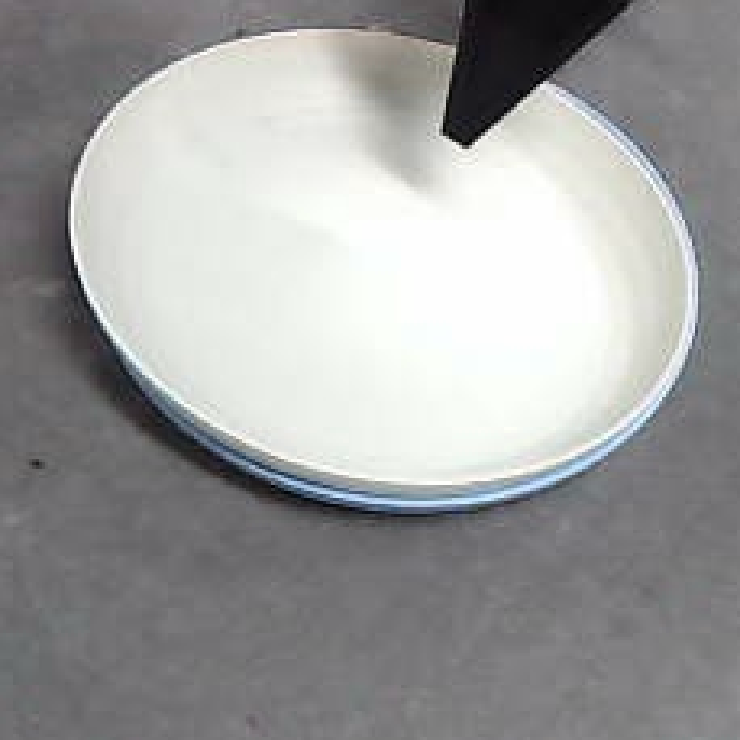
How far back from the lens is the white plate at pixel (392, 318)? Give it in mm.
I'd estimate 495 mm.
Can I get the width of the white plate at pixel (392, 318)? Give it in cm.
It measures about 20.7 cm.
